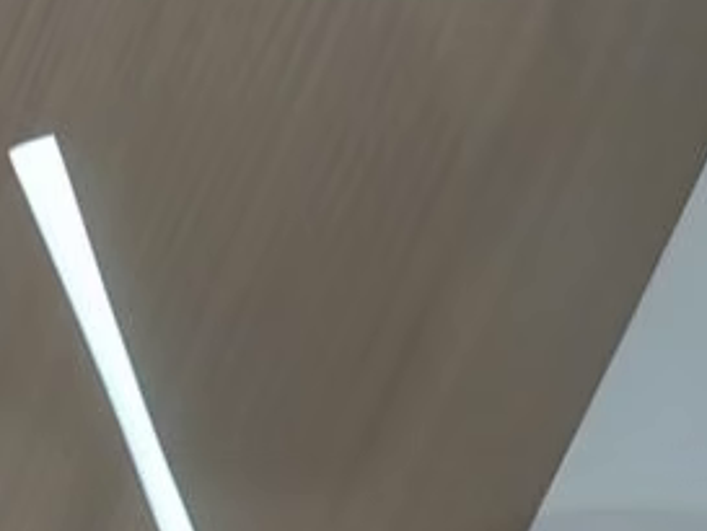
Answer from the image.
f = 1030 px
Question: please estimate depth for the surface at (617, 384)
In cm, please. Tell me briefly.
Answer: The camera is 73.1 centimeters from the surface at (617, 384).

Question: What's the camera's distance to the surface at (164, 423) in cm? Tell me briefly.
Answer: About 40.4 centimeters.

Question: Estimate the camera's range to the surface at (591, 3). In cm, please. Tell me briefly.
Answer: Maybe 54.4 centimeters.

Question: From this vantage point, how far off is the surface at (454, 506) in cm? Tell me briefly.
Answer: The camera is 63.3 centimeters from the surface at (454, 506).

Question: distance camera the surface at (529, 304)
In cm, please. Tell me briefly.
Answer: Close to 61.2 centimeters.

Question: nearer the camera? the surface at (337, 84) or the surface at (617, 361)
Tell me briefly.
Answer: The surface at (337, 84), I think.

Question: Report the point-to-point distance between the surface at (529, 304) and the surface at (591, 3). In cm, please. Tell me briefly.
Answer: Straight line: 16.9 centimeters.

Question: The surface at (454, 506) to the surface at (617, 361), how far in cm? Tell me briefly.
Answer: Around 18.0 centimeters, point to point.

